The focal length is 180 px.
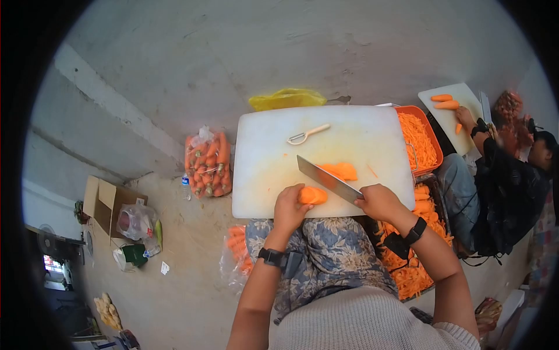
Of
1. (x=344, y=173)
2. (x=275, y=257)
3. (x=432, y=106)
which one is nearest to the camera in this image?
(x=275, y=257)

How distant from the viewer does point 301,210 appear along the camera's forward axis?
44.5 centimetres

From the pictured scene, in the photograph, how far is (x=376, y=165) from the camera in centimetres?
49.0

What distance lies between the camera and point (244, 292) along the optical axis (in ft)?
1.079

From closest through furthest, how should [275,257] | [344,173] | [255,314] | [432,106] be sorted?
[255,314] → [275,257] → [344,173] → [432,106]

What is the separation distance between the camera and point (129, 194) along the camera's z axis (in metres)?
1.001

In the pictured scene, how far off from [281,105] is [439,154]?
0.740 meters

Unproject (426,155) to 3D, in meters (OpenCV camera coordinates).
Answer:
(0.556, -0.126, 0.604)

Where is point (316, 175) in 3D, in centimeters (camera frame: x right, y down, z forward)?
(5.8, -2.7, 49.5)

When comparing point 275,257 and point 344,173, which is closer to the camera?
point 275,257

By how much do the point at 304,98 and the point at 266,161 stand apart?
393 millimetres

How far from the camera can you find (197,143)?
76.8 centimetres

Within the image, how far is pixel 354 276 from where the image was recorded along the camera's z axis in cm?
44.9

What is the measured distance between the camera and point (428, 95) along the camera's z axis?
59.0 cm

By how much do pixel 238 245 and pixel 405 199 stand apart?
2.099 ft

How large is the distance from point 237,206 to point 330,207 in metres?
0.272

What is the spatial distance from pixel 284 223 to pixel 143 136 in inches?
30.33

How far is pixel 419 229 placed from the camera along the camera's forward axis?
28.0cm

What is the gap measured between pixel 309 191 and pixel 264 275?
0.778 ft

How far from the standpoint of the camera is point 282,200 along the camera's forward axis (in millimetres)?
429

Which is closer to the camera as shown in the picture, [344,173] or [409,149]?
[344,173]

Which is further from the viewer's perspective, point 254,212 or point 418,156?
point 418,156

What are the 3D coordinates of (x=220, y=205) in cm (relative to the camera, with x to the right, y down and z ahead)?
(-43.4, 11.9, 97.5)
